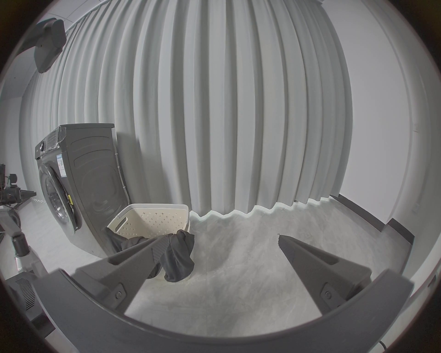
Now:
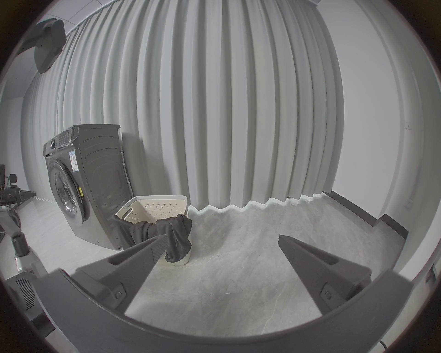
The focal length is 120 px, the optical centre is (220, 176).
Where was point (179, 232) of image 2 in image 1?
[180, 252]
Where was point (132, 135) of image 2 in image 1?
[128, 136]
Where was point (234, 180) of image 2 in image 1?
[239, 184]
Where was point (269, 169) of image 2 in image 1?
[277, 173]
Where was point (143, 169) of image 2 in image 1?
[140, 171]
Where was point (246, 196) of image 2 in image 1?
[251, 201]
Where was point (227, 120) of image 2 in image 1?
[233, 119]
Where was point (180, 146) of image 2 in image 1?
[181, 147]
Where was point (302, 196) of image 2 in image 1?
[309, 200]
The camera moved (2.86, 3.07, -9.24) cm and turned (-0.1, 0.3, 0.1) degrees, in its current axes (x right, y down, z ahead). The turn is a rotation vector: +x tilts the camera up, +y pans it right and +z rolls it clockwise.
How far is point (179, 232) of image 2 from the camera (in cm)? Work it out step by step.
In image 1: (180, 252)
Lens distortion: too large to triangulate
Depth by eye ≈ 45.7 cm
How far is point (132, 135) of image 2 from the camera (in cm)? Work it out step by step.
In image 1: (128, 136)
Lens distortion: too large to triangulate
Depth by eye ≈ 86.6 cm
